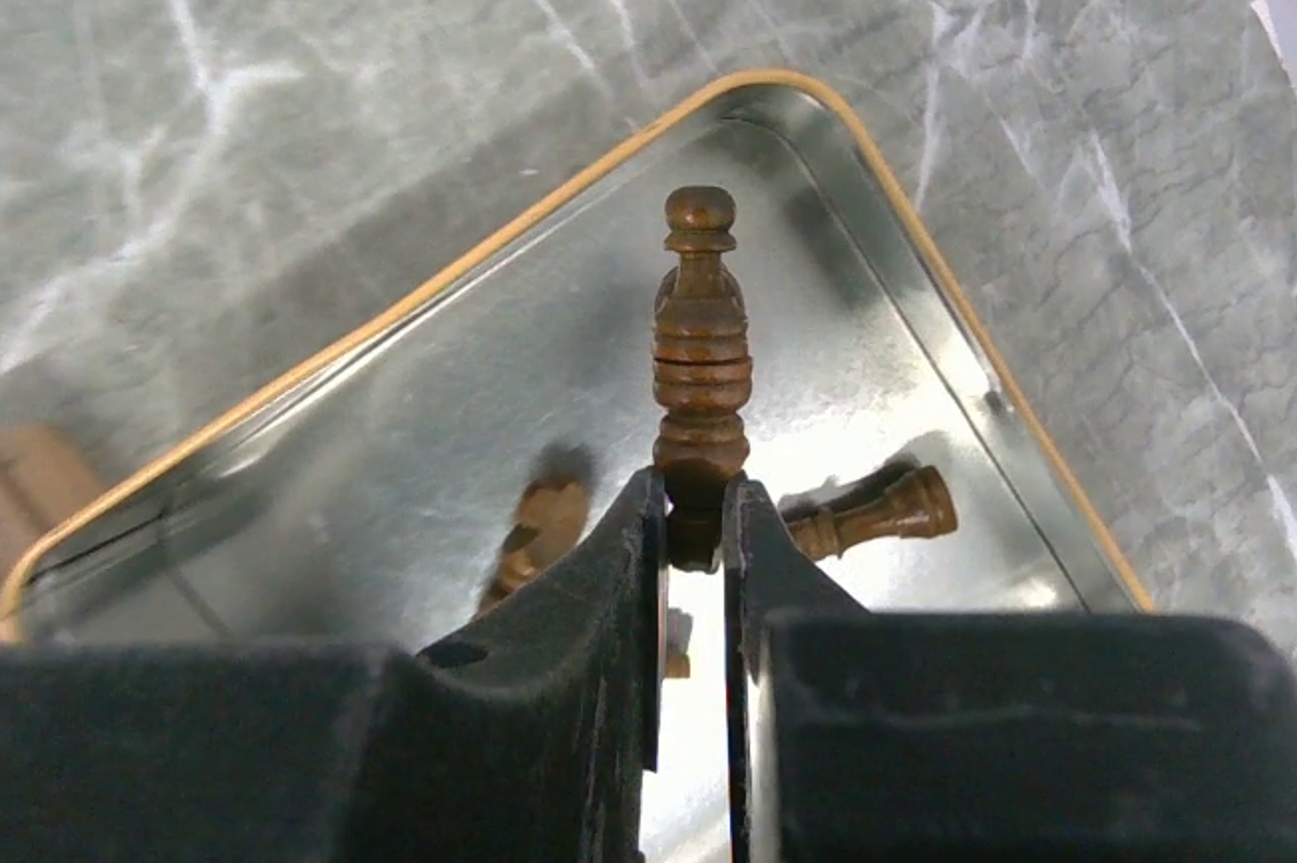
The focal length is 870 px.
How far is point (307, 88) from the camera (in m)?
0.201
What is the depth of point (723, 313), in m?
0.137
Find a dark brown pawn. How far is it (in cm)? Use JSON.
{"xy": [701, 358], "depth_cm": 13.6}
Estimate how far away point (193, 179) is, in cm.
20.0
